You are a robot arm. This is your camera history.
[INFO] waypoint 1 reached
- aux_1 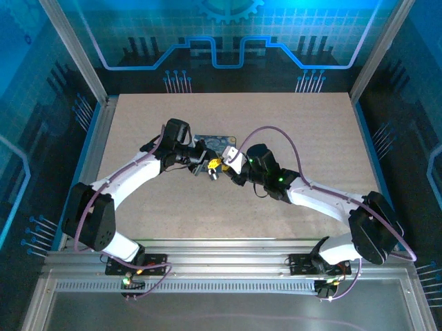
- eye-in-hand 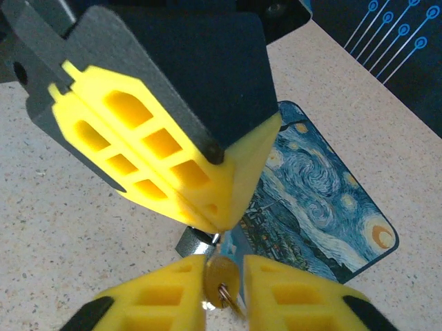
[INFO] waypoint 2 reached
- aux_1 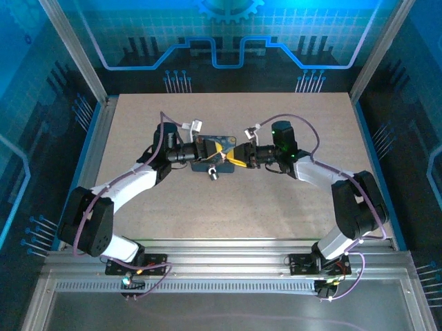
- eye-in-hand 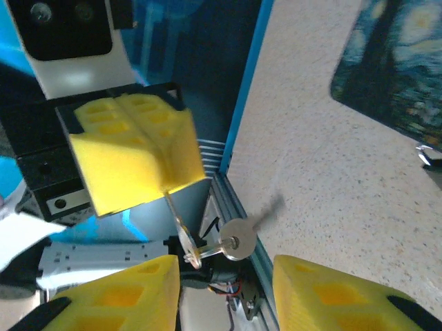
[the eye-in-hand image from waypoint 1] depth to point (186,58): 5.6 cm
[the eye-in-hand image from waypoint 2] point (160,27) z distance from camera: 60.9 cm
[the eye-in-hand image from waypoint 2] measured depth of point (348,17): 32.5 cm
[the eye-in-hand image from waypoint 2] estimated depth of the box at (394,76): 17.0 cm
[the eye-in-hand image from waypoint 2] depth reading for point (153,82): 65.7 cm
